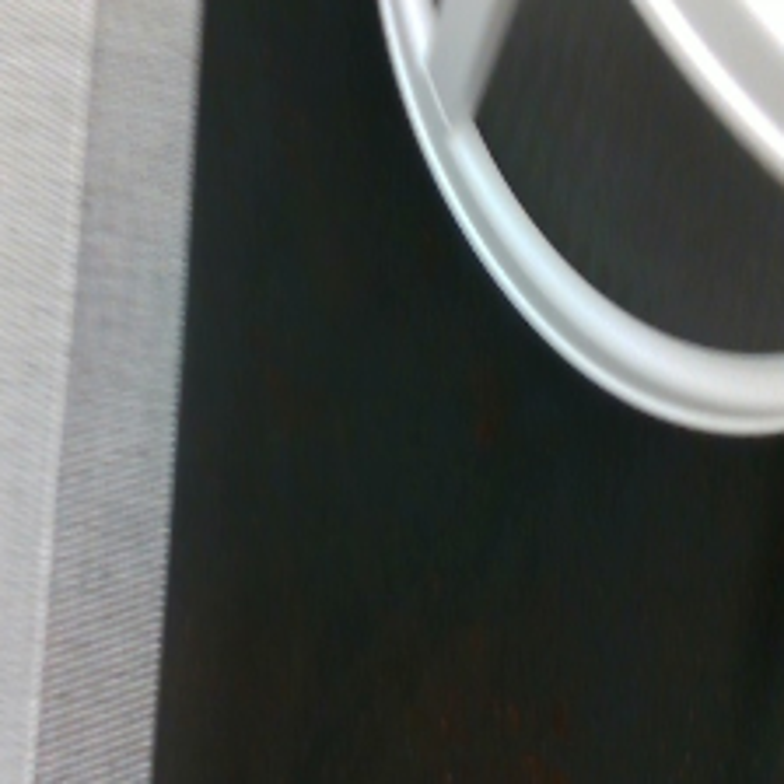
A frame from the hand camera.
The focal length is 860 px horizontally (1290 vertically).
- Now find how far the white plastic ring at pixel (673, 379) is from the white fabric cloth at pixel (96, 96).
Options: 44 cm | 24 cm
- 24 cm
